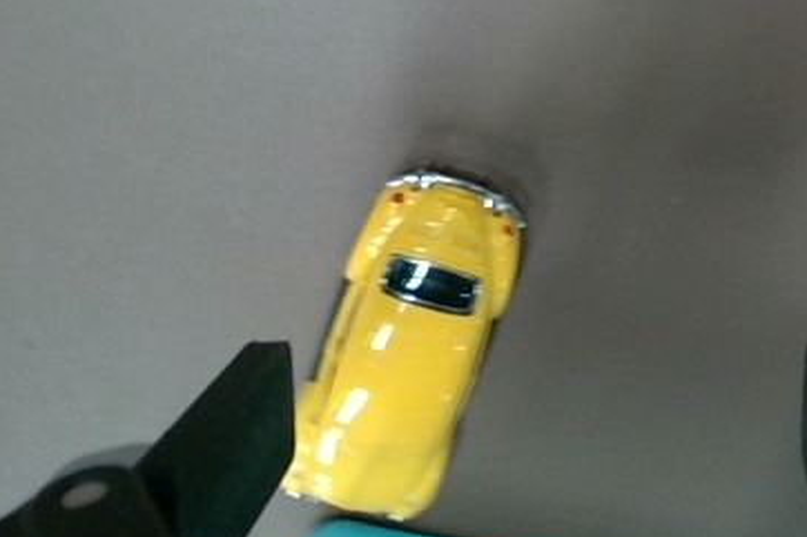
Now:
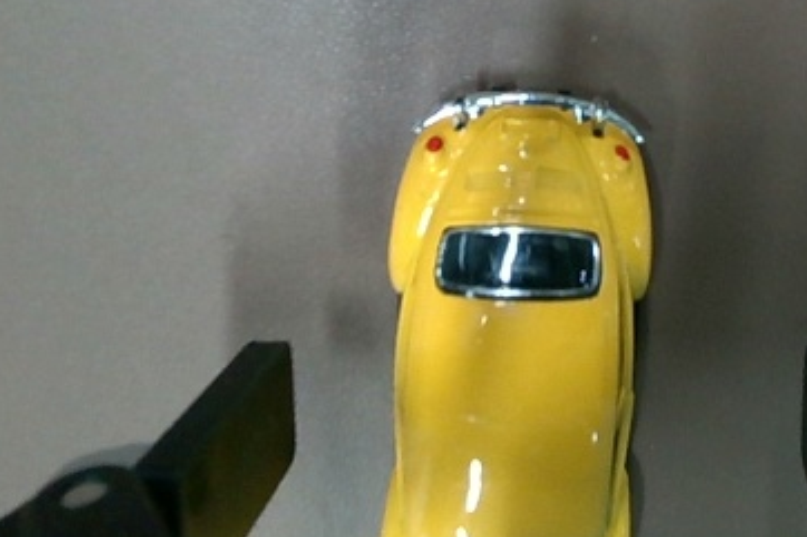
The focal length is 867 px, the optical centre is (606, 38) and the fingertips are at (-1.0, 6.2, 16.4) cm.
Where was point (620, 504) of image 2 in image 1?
[447, 441]
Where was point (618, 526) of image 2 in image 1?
[442, 453]
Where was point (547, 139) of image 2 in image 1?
[464, 212]
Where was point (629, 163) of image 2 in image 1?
[511, 238]
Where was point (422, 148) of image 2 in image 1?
[388, 198]
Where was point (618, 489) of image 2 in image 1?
[456, 430]
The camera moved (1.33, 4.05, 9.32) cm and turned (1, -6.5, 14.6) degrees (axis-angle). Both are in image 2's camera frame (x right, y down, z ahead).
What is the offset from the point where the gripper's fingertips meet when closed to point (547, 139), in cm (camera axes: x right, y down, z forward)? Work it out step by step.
In image 1: (464, 212)
Lens distortion: small
Corrected for the turn = (464, 212) rotated by (-1, 6.5, -14.6) degrees = (612, 244)
Shift in y = 244 - 139 = 105 px
Pixels from centre = 244 - 38 = 206 px
Depth = (focal length * move down - pixels from centre * move ahead) / shift = (867 * 4.05 - 206 * 9.32) / 105 = (3511.35 - 1919.92) / 105 = 1591.43 / 105 = 15.2 cm
Right of the camera = (x - centre x) * depth / focal length = (547 - 606) * 15.2 / 867 = -1.0 cm
Down from the camera = (y - centre y) * depth / focal length = (139 - 38) * 15.2 / 867 = 1.8 cm
Offset = (right, down, depth) - fingertips = (-1.0, 1.8, 15.2) - (-1.0, 6.2, 16.4) = (0.0, -4.4, -1.2) cm
If I closed now, would that point be between the fingertips? no
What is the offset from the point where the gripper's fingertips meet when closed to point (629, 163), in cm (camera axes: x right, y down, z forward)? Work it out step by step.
In image 1: (511, 238)
Lens distortion: small
Corrected for the turn = (511, 238) rotated by (-1, 6.5, -14.6) degrees = (664, 258)
Shift in y = 258 - 163 = 95 px
Pixels from centre = 258 - 38 = 220 px
Depth = (focal length * move down - pixels from centre * move ahead) / shift = (867 * 4.05 - 220 * 9.32) / 95 = (3511.35 - 2050.4) / 95 = 1460.95 / 95 = 15.4 cm
Right of the camera = (x - centre x) * depth / focal length = (629 - 606) * 15.4 / 867 = 0.4 cm
Down from the camera = (y - centre y) * depth / focal length = (163 - 38) * 15.4 / 867 = 2.2 cm
Offset = (right, down, depth) - fingertips = (0.4, 2.2, 15.4) - (-1.0, 6.2, 16.4) = (1.4, -4.0, -1.0) cm
If I closed now, would that point be between the fingertips? no
